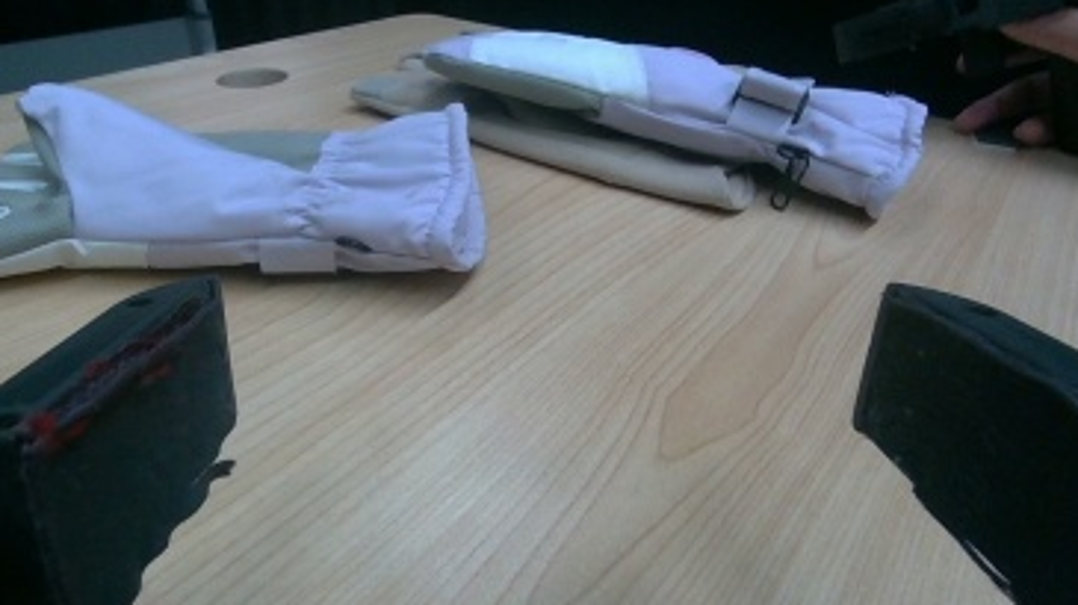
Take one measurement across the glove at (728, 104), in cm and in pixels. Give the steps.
Physical size ≈ 20.4 cm
Opposite edges: (508, 33), (915, 166)
Size in pixels = √((915 − 508)² + (166 − 33)²) = 428 px
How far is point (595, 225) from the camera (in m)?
0.278
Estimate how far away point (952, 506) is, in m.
0.075
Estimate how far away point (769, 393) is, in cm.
19.1
